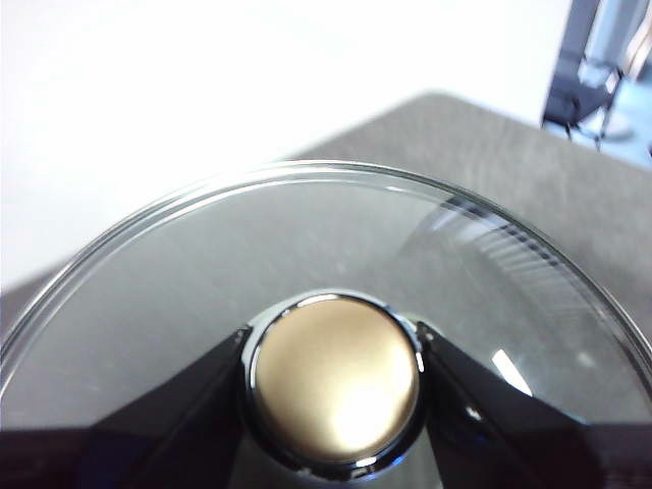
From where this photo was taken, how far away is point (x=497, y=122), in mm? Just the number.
948
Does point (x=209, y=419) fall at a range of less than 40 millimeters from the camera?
No.
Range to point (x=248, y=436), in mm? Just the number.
109
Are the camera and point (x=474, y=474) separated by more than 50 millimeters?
Yes.
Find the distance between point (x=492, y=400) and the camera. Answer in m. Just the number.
0.087
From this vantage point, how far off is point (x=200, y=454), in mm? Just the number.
90
